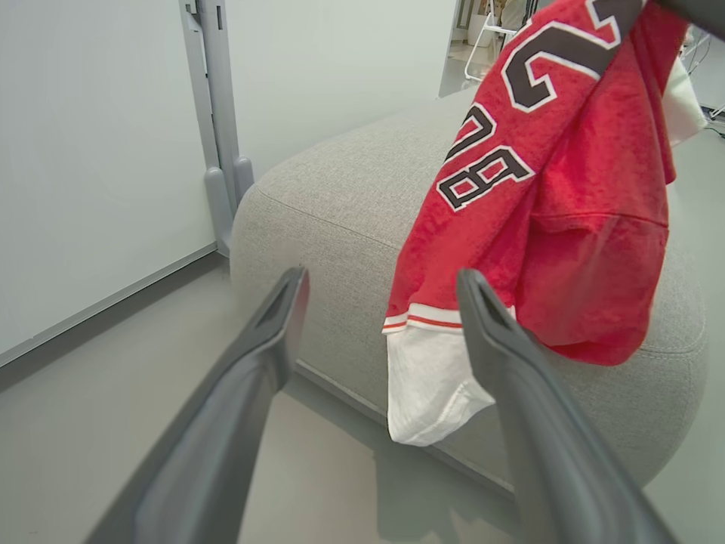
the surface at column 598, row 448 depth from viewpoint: 5.9cm
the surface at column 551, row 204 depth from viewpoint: 20.5cm
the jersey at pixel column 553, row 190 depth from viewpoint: 20.3cm
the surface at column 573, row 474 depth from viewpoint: 5.6cm
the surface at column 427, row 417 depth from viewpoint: 28.0cm
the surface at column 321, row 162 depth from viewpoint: 47.2cm
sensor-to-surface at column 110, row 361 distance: 61.2cm
